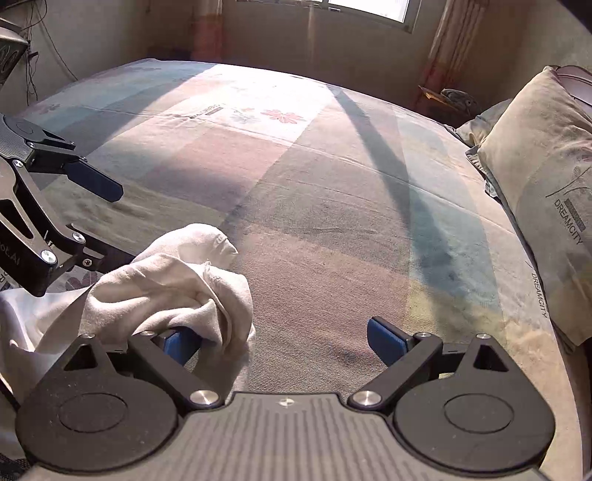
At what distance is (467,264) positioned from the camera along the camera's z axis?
13.91 inches

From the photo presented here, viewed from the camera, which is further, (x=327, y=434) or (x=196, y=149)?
(x=196, y=149)

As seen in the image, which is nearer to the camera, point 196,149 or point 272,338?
point 272,338

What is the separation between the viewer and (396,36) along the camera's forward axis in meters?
1.430

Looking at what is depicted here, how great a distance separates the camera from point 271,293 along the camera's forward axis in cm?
27.3

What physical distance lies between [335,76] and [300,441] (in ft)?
7.357

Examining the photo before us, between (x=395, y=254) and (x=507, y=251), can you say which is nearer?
(x=395, y=254)

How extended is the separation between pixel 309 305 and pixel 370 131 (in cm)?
57.4

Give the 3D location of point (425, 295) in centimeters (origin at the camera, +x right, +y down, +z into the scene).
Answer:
(16.9, 5.3, 30.2)

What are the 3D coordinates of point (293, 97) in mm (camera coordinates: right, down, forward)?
(23, -491, 777)

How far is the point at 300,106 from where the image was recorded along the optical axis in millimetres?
709

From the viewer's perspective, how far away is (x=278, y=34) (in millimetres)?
1656

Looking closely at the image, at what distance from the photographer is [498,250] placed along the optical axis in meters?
0.395

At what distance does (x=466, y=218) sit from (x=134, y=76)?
1269mm

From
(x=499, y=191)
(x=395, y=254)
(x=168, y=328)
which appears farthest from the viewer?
(x=499, y=191)

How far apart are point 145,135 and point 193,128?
10.1 cm

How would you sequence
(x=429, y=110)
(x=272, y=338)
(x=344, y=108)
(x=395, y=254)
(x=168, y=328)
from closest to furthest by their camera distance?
1. (x=168, y=328)
2. (x=272, y=338)
3. (x=395, y=254)
4. (x=344, y=108)
5. (x=429, y=110)

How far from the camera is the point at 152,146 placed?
440 millimetres

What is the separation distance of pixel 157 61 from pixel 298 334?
66.19 inches

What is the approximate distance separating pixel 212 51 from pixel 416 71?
160.5 centimetres

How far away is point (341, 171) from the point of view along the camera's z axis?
0.463m

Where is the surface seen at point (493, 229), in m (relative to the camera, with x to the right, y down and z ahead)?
(0.424, -0.046, 0.444)

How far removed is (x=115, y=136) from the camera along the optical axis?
1.499 feet
